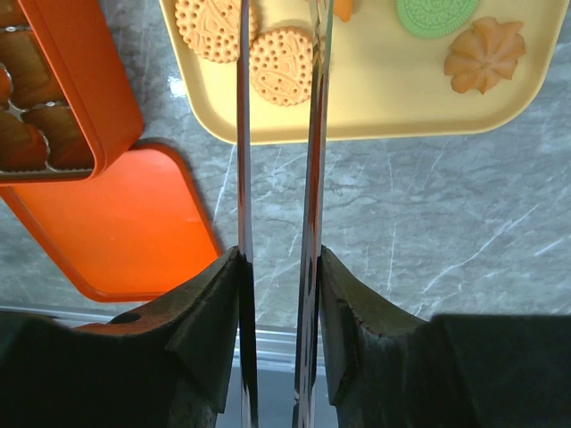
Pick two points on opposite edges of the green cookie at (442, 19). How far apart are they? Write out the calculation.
Actual size ≈ 3.7 cm
Edge pixels: (400, 19), (467, 19)
Apparent size = 467 - 400 = 67 px
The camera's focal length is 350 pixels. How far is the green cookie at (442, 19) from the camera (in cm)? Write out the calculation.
Depth = focal length × actual size / apparent size = 350 × 3.7 / 67 = 19.3 cm
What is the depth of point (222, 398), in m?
0.11
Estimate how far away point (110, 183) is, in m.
0.30
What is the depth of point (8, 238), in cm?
37.0
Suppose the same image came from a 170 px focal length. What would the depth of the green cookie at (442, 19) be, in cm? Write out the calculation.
Depth = focal length × actual size / apparent size = 170 × 3.7 / 67 = 9.4 cm
